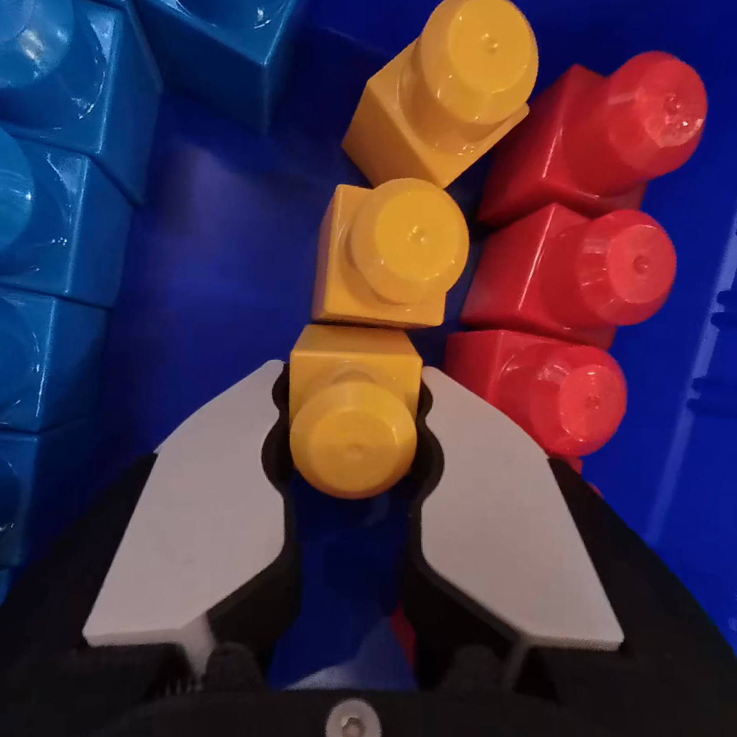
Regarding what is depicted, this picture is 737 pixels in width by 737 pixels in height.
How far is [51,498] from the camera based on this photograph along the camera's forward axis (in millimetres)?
116

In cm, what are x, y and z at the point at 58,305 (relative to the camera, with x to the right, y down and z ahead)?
(-7.1, -1.4, 10.6)

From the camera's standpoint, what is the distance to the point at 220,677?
55 mm

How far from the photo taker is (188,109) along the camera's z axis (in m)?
0.145

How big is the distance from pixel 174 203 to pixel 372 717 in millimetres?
143

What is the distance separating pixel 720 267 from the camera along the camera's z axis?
0.131m

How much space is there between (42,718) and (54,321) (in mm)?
81

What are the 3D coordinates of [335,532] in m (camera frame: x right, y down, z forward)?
(-0.012, 0.058, 0.160)

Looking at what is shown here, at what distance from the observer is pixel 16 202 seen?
0.087 metres

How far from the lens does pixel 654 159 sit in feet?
0.382

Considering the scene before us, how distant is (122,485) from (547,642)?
2.88 inches

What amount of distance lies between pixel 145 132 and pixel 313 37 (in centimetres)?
6.0

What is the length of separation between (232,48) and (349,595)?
6.39 inches

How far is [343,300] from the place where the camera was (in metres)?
0.117

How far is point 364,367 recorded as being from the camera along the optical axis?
0.364ft

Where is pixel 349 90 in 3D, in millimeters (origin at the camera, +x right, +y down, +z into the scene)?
(-7, -86, 155)

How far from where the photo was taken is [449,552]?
73 millimetres
